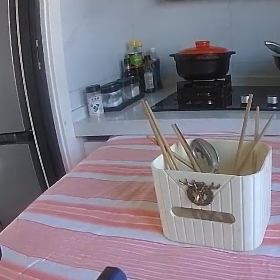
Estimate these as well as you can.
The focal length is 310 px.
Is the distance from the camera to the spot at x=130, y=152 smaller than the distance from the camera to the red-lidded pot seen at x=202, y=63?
yep

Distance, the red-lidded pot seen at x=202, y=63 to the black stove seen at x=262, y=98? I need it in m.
about 0.251 metres

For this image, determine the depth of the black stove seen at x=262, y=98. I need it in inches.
about 39.3 inches

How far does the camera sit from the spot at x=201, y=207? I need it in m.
about 0.407 metres

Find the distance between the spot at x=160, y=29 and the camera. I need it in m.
about 1.426 metres

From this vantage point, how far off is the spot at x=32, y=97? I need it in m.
about 1.023 metres

